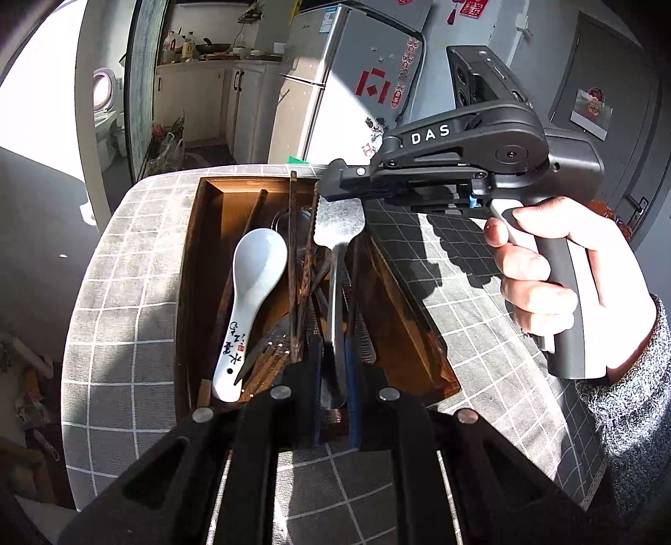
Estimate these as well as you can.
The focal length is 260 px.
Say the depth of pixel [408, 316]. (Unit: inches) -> around 7.7in
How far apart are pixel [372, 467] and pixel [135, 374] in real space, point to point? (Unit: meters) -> around 0.166m
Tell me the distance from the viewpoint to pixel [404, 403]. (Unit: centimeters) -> around 7.2cm
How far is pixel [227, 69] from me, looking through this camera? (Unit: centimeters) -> around 127.2cm
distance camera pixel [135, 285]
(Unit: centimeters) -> around 16.9cm
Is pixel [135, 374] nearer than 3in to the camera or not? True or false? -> false
